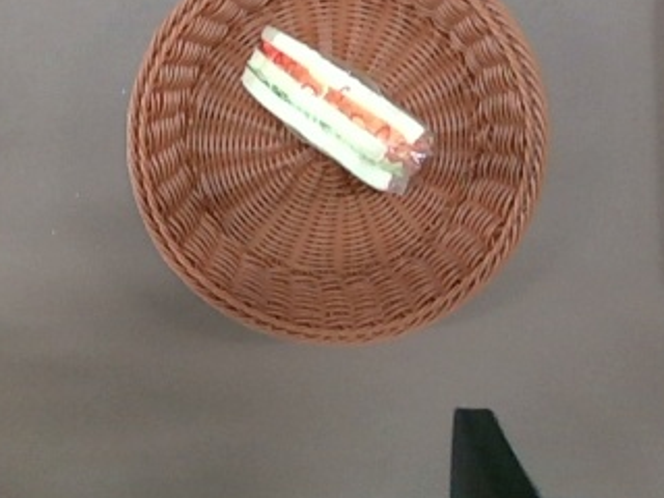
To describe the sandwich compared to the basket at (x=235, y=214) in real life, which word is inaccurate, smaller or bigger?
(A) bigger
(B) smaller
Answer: (A)
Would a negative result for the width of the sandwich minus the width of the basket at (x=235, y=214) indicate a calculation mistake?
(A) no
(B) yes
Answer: (A)
